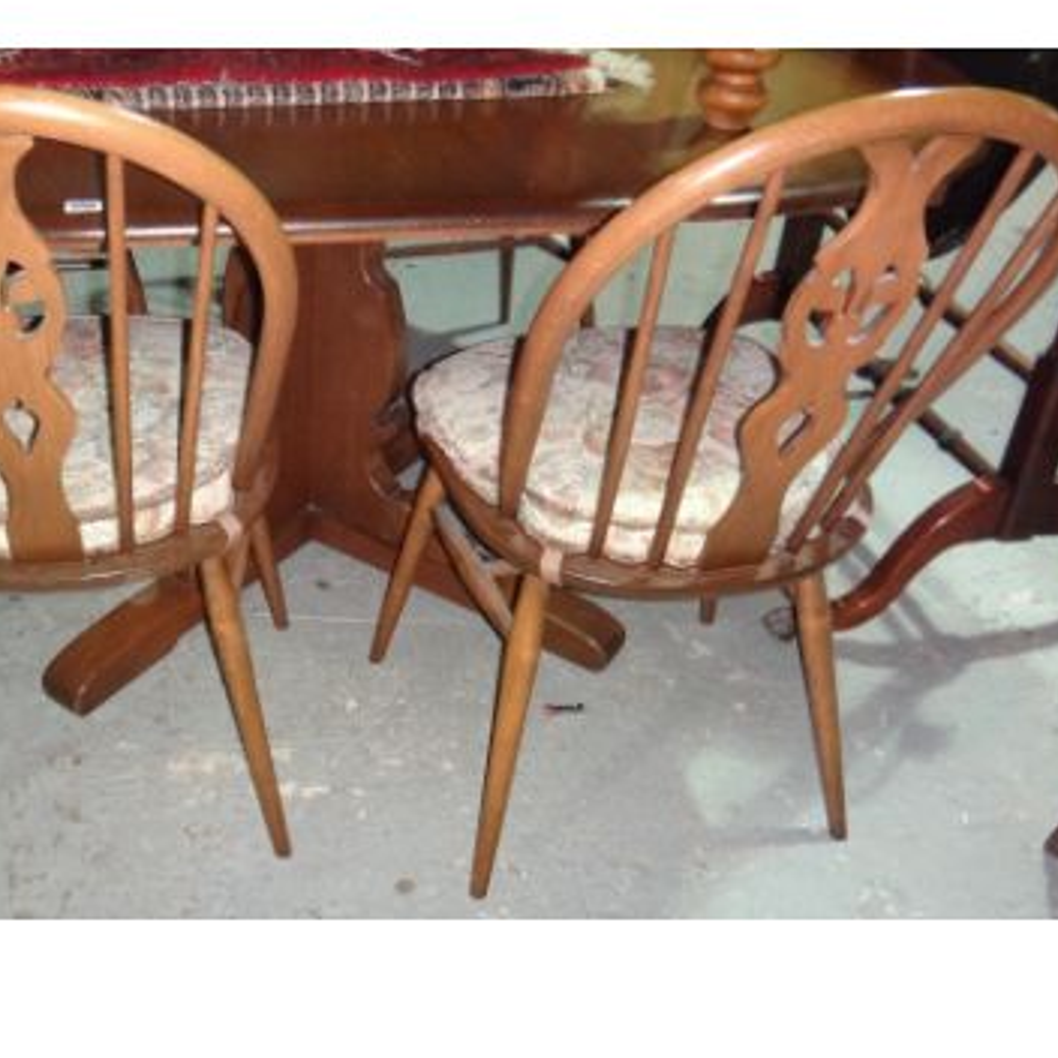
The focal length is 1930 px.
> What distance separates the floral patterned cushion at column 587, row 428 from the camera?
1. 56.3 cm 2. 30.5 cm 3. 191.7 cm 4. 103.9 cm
3
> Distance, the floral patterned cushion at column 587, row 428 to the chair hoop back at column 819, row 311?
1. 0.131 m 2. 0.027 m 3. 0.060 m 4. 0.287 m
4
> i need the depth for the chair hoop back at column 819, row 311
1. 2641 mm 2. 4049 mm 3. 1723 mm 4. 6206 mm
3
